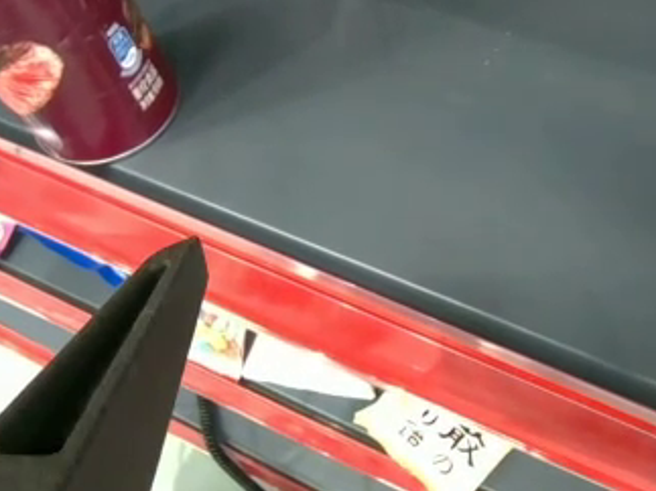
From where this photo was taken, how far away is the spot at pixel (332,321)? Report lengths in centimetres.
Depth: 25.3 centimetres.
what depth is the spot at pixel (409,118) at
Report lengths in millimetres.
276 millimetres.
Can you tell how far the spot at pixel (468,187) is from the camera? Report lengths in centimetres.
The camera is 25.3 centimetres from the spot at pixel (468,187).
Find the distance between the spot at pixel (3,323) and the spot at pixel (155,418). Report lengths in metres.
Straight line: 1.291 metres.
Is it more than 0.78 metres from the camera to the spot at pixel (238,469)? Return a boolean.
true
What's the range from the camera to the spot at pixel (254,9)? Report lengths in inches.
Somewhere near 12.7 inches.
